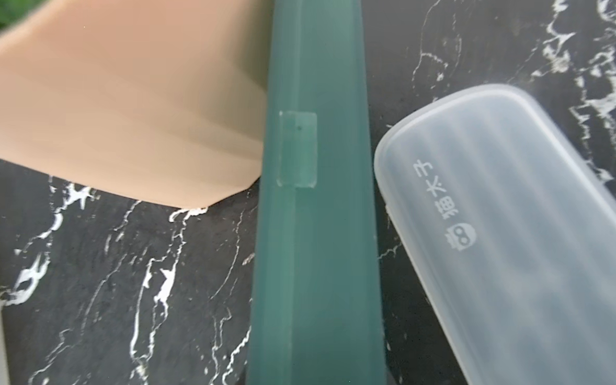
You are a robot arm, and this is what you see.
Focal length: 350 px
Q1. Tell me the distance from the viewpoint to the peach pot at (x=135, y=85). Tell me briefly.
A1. The z-distance from the camera to the peach pot at (x=135, y=85) is 0.08 m.

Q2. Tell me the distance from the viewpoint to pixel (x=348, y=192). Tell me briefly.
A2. The z-distance from the camera to pixel (x=348, y=192) is 0.08 m.

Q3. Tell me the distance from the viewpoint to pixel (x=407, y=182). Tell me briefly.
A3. The z-distance from the camera to pixel (x=407, y=182) is 0.16 m.

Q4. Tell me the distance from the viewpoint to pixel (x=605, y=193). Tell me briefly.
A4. The z-distance from the camera to pixel (x=605, y=193) is 0.14 m.

